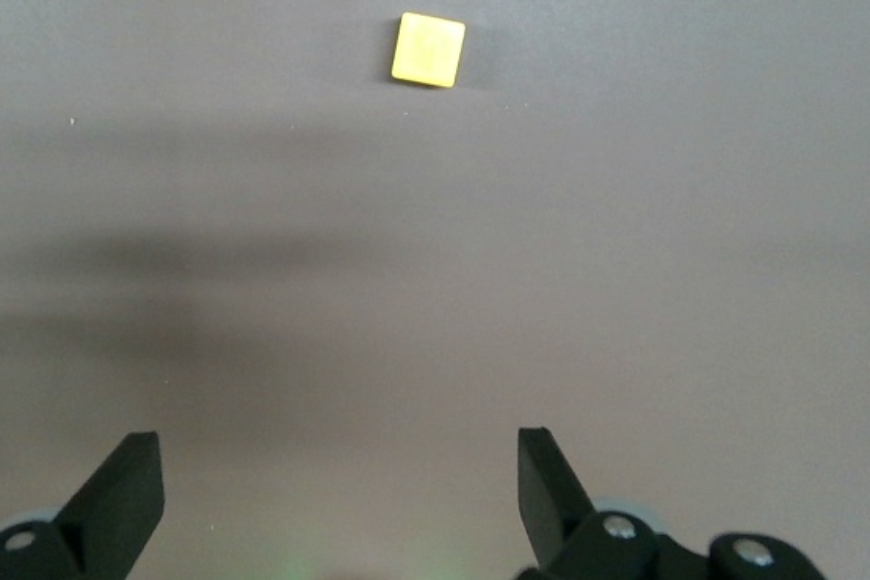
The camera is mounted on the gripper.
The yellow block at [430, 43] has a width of 4.9 centimeters.
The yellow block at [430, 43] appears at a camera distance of 47.3 centimeters.
